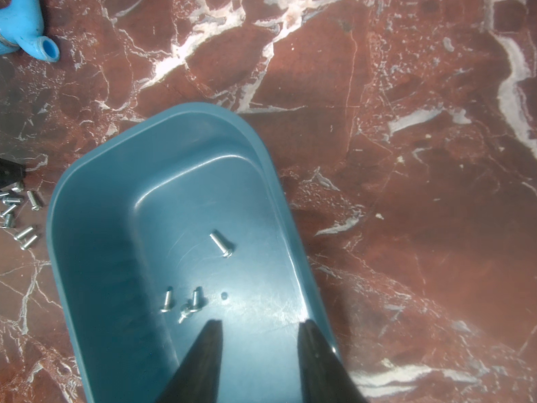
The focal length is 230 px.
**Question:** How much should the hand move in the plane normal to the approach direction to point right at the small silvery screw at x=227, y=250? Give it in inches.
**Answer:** left: 1.1 and down: 1.3

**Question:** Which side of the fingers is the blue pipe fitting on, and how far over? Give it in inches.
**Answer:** left: 10.0

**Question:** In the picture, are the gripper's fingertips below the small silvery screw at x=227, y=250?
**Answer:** yes

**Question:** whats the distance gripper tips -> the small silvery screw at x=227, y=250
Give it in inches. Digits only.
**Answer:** 3.9

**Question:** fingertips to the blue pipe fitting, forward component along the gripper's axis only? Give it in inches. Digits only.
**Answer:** 8.0

